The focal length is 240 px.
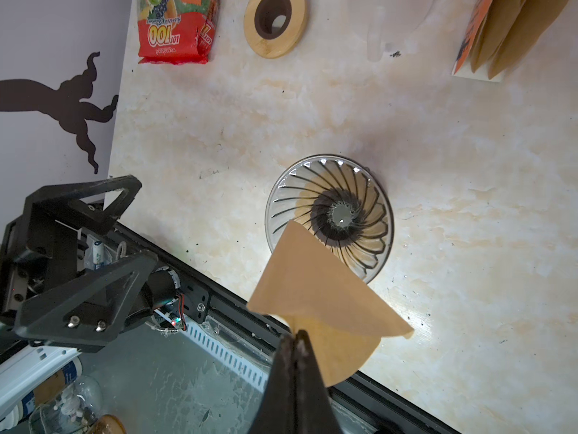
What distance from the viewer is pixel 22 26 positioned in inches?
16.45

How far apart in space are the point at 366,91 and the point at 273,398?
350 millimetres

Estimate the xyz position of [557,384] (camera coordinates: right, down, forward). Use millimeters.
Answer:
(309, 180, 281)

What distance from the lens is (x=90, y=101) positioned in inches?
21.32

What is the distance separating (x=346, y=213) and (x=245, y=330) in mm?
318

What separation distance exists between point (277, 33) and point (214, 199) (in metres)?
0.271

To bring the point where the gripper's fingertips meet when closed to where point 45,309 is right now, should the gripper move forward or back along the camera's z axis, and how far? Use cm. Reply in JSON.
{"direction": "forward", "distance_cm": 6.8}

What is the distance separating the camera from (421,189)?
313 mm

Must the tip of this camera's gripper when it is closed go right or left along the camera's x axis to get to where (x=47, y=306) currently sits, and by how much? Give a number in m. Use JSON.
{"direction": "left", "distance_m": 0.159}

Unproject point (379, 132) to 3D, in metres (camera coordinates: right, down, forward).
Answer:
(0.123, -0.108, 0.325)

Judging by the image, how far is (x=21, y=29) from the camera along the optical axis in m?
0.418

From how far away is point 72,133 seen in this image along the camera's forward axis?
538mm

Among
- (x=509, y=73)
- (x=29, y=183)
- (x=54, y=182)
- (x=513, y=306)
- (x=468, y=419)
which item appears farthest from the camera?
(x=54, y=182)

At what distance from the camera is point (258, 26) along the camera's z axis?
350mm

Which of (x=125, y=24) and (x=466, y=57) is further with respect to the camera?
(x=125, y=24)

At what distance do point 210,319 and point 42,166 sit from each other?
1.527 ft

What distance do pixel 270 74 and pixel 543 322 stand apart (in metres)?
0.469

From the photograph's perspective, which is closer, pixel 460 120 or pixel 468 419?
pixel 460 120

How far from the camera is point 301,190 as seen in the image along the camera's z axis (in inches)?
9.12

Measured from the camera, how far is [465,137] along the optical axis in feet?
0.942

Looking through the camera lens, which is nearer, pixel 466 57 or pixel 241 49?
pixel 466 57

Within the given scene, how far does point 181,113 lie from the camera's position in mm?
459

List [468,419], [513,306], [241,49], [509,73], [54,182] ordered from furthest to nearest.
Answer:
[54,182] > [241,49] > [468,419] > [513,306] > [509,73]

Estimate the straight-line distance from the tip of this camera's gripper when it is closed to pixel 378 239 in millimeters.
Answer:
128

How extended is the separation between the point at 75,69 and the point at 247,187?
0.449 m

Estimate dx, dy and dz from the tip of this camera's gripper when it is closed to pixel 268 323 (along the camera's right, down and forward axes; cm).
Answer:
(-3.5, 12.6, 33.3)

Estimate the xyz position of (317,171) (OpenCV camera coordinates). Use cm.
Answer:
(2.5, -3.9, 21.5)
